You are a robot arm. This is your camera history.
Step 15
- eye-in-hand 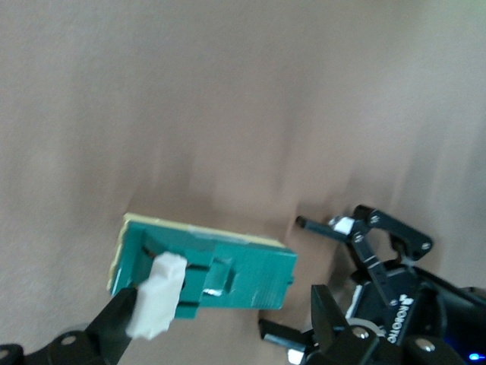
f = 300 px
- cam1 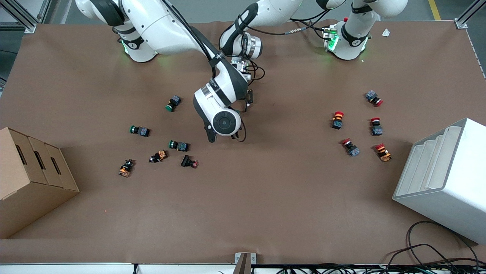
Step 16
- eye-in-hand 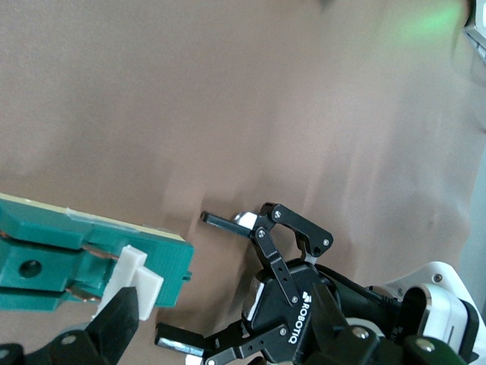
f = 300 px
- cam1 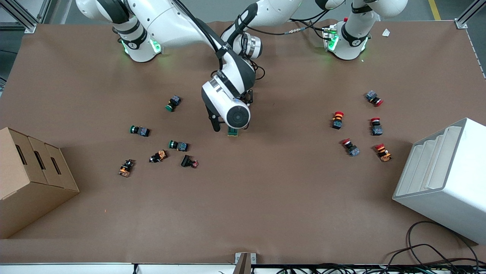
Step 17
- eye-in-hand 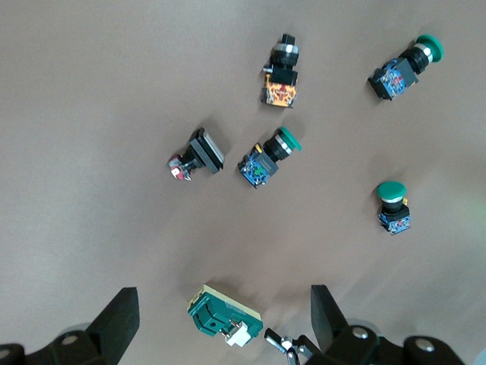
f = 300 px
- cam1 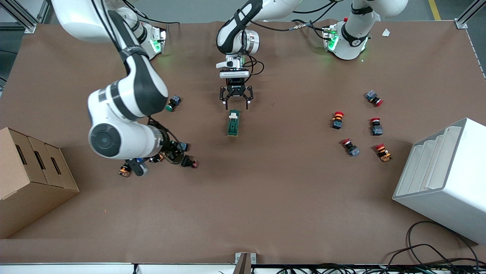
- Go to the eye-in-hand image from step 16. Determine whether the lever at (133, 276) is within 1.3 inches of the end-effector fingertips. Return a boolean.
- False
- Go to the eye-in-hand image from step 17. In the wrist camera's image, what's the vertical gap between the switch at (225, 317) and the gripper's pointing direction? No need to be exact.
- 6 inches down
